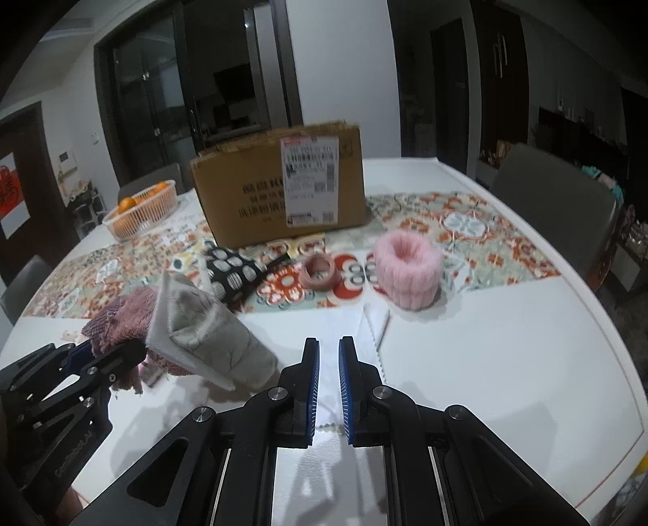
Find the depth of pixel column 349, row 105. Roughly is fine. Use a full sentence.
In camera coordinates, pixel column 349, row 105 has a depth of 47 in.
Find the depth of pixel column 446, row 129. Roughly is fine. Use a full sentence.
In camera coordinates, pixel column 446, row 129 has a depth of 102 in.
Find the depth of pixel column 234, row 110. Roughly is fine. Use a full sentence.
In camera coordinates, pixel column 234, row 110 has a depth of 112 in.
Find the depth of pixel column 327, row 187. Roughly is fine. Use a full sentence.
In camera coordinates, pixel column 327, row 187 has a depth of 13 in.
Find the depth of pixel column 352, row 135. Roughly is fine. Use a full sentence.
In camera coordinates, pixel column 352, row 135 has a depth of 11 in.
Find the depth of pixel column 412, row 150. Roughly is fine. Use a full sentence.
In camera coordinates, pixel column 412, row 150 has a depth of 119 in.
